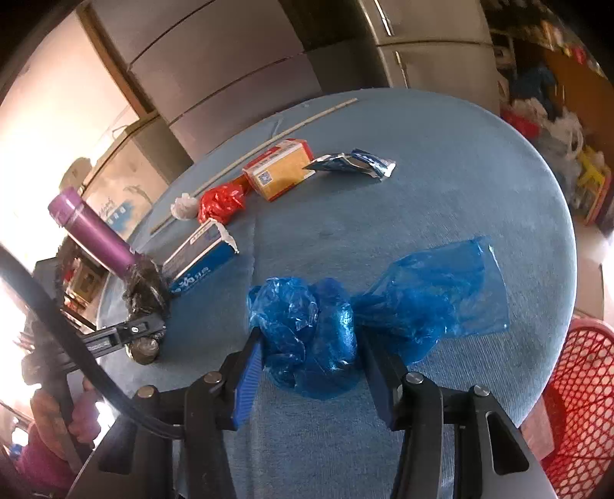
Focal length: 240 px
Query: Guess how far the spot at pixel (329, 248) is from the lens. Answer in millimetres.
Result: Roughly 202 mm.
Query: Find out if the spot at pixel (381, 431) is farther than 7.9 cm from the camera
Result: Yes.
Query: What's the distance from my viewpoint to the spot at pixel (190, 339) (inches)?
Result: Approximately 7.9 in.
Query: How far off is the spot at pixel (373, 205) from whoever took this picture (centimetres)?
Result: Looks like 21.4 cm.
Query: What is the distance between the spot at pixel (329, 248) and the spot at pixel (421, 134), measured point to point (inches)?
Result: Around 9.1 in.
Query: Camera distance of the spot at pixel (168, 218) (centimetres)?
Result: 41.9 cm or so.
